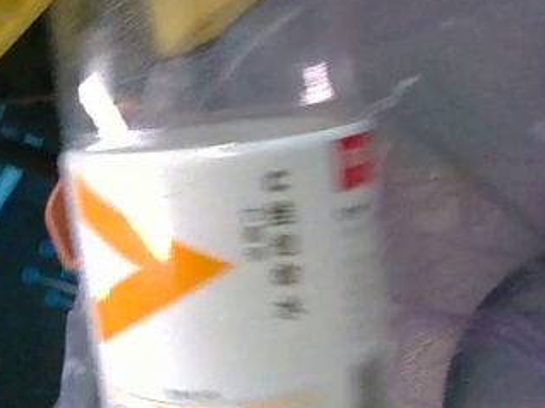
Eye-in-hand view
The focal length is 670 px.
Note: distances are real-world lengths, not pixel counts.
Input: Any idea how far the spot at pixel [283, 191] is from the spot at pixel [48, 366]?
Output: 80.6 centimetres
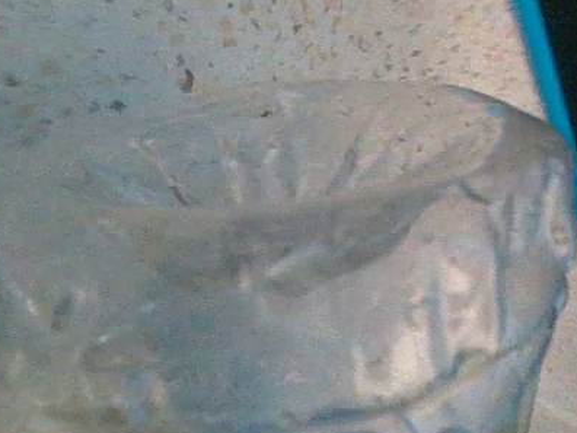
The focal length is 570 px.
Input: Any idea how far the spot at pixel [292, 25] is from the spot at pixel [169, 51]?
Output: 3.2 centimetres
